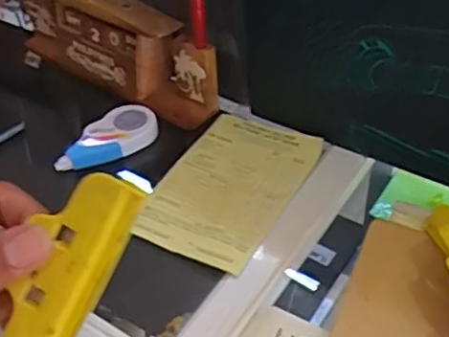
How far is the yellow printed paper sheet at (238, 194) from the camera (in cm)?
47.5
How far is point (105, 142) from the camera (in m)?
0.497
